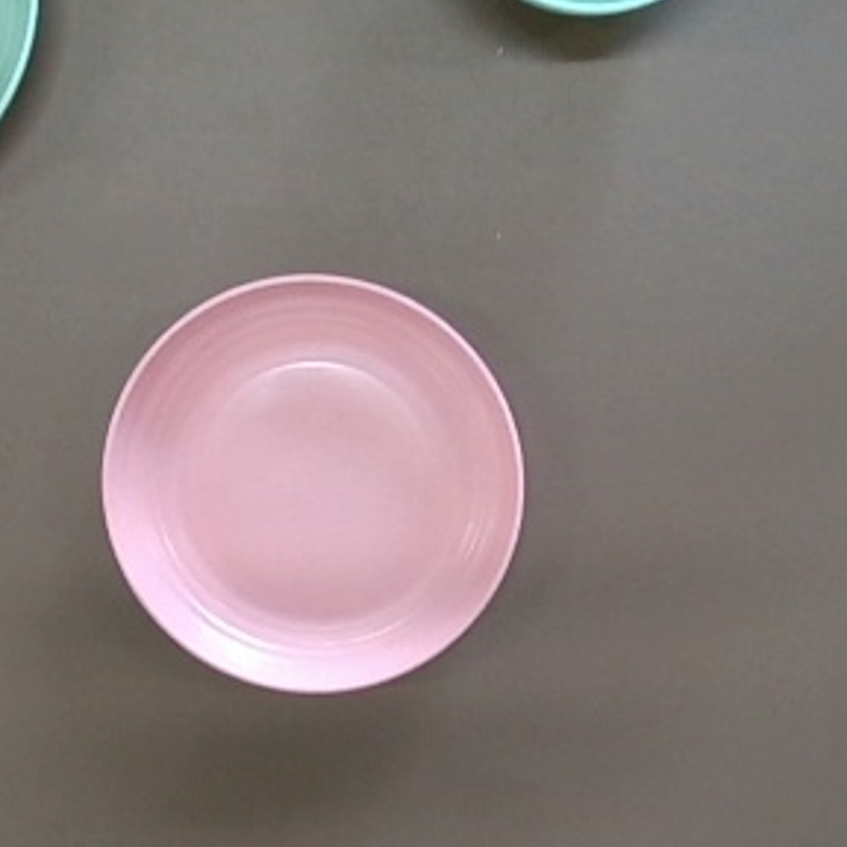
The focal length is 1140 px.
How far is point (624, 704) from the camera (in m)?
0.576
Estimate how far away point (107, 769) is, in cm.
59.1
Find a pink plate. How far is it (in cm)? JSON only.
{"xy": [316, 445], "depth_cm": 55.3}
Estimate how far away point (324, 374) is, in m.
0.545
